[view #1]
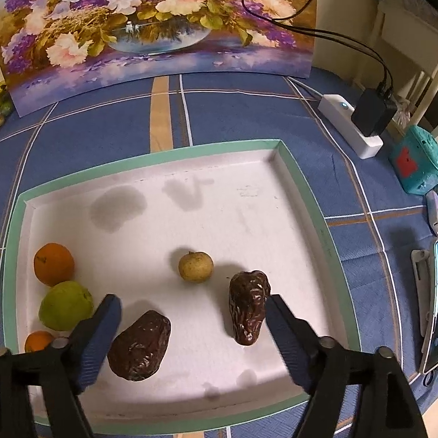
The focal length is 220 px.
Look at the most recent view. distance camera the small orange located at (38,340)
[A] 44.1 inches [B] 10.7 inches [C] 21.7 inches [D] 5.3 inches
D
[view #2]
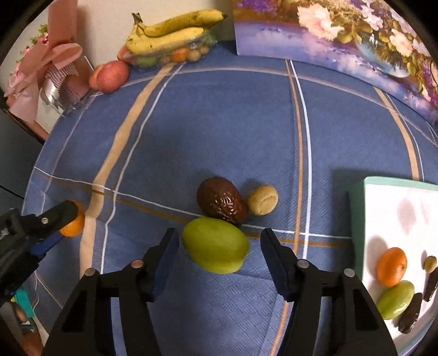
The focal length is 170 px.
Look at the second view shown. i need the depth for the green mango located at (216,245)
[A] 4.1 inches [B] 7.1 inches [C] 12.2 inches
A
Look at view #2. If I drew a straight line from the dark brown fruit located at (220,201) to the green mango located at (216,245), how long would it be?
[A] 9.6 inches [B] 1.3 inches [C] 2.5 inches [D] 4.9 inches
B
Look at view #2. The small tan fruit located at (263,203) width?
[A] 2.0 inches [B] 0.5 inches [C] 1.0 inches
C
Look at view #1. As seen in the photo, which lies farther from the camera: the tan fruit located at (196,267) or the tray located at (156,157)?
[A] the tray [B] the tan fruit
A
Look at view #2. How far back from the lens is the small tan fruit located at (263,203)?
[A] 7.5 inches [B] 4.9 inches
B
